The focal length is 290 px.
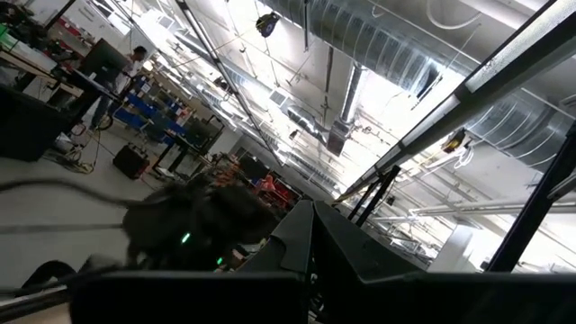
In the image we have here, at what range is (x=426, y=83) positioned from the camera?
2.479 metres

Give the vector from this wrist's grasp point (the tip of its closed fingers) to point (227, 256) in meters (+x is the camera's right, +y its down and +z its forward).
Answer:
(-0.072, 0.071, 0.178)

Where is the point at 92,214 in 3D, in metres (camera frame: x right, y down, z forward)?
(-2.070, 0.525, 3.028)

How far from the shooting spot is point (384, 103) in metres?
3.644

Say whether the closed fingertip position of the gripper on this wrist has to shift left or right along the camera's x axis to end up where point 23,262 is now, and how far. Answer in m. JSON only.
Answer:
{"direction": "left", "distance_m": 1.770}

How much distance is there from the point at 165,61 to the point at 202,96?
91.6cm

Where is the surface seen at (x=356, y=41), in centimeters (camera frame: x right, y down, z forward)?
(59.1, -108.0, 255.7)

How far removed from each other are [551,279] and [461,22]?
2.706 metres

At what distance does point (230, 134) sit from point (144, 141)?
1.630m

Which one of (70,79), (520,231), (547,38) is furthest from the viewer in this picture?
(70,79)

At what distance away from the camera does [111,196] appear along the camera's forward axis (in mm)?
3747

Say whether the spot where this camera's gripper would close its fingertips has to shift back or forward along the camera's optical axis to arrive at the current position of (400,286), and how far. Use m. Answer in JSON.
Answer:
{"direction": "back", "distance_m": 0.066}

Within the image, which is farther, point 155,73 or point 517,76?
point 155,73

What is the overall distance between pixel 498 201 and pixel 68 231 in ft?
15.505

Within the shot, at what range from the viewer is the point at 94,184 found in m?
3.728

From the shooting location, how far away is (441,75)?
233.6 centimetres

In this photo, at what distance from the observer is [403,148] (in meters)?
2.706

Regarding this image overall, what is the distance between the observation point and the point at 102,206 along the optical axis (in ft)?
10.951

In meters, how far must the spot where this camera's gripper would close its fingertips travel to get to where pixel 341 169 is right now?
5.675

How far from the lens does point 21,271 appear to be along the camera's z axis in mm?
1830

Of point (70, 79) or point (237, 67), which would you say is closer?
point (70, 79)

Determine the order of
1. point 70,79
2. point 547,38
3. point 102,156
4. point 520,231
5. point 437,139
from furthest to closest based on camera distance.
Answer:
point 102,156, point 70,79, point 437,139, point 547,38, point 520,231

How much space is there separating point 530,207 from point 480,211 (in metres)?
3.892

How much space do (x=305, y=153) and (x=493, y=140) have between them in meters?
3.710

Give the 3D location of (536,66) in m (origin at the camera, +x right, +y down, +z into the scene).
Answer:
(1.141, -0.454, 1.332)

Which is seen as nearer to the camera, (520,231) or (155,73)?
(520,231)

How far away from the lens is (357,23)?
2430 mm
